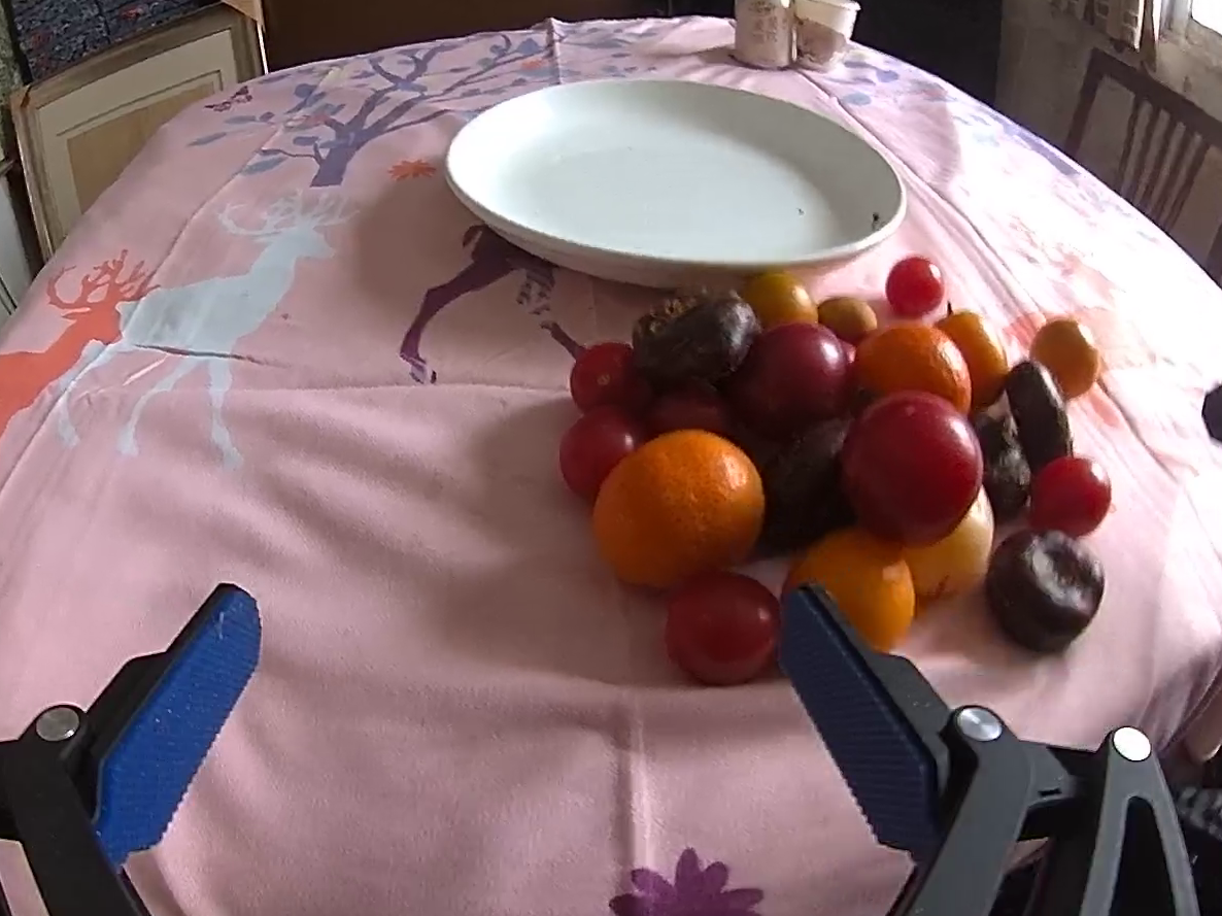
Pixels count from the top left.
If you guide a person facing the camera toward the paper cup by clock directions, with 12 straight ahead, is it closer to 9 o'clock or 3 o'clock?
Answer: 9 o'clock
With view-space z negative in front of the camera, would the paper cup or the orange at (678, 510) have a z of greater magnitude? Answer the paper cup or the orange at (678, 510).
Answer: the paper cup
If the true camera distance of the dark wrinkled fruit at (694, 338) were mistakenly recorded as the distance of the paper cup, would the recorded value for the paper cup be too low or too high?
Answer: too low
